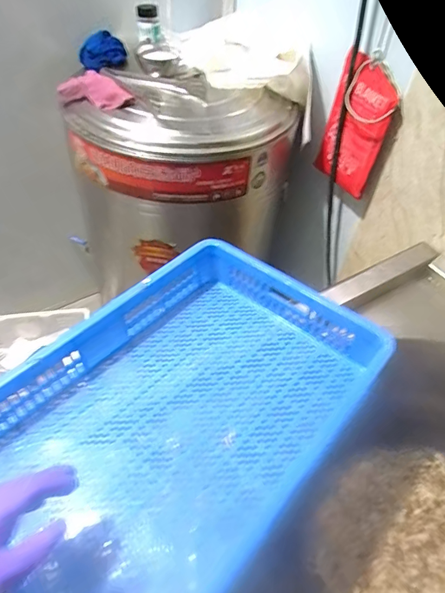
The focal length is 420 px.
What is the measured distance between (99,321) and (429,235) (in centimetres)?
86.0

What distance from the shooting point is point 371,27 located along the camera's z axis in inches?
41.93

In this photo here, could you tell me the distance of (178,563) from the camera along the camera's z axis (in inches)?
21.18

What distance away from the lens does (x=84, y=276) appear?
175.3 centimetres

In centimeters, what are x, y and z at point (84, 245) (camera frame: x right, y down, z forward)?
(-54.6, -20.2, 167.0)

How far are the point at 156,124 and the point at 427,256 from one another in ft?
2.435

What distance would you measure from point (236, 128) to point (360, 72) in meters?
0.368

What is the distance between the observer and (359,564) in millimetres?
720

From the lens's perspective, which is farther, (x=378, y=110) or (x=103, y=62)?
(x=103, y=62)

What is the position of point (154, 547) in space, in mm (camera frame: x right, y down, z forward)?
(-88, 327, 551)

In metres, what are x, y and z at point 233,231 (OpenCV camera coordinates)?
(0.035, -0.214, 1.392)

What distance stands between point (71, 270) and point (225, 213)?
744 millimetres

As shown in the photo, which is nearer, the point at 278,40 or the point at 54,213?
the point at 278,40

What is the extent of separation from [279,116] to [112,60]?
0.544m

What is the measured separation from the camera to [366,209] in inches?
48.78

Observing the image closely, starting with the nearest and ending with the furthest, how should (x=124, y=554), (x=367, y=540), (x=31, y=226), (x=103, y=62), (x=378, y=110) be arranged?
(x=124, y=554) < (x=367, y=540) < (x=378, y=110) < (x=103, y=62) < (x=31, y=226)

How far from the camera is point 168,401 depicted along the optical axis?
27.86 inches

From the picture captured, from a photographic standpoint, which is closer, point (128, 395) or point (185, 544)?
point (185, 544)

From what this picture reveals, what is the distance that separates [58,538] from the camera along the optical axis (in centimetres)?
42.6

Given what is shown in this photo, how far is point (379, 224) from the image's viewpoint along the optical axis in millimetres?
1219

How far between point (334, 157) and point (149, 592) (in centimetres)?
111.5

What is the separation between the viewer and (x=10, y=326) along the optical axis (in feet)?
5.479

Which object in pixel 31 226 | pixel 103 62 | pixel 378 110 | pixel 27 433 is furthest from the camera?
pixel 31 226
